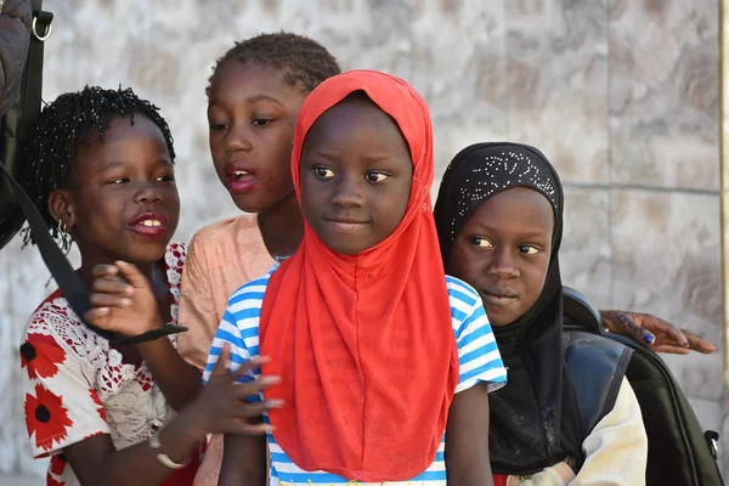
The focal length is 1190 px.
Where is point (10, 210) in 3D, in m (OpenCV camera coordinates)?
(-0.88, -0.08, 2.96)

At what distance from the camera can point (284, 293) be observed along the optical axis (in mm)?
2645

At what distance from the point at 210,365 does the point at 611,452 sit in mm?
979

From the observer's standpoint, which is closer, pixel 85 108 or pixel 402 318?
pixel 402 318

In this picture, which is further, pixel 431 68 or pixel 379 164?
pixel 431 68

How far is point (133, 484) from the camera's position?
272 cm

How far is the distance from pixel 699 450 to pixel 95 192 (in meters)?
1.68

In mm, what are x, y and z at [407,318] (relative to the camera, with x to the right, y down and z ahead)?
(95, 167, 2617)

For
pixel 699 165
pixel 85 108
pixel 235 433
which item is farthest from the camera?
pixel 699 165

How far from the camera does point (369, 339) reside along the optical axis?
2.58 meters

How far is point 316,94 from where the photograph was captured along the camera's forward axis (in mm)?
2684

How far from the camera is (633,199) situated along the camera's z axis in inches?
185

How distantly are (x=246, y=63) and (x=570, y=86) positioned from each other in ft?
6.39

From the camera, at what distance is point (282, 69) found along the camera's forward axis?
314 cm

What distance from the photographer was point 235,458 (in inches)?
104

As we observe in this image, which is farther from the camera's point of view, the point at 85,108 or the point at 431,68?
the point at 431,68

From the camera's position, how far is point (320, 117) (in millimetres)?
2664

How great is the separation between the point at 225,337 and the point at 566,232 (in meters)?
2.38

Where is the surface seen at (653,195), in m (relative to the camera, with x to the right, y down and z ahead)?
(1.13, -0.19, 4.68)

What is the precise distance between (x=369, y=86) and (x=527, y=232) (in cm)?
60

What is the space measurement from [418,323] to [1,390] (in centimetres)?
334

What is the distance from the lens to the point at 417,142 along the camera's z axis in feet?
8.73

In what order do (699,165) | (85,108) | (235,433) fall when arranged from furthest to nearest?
(699,165), (85,108), (235,433)
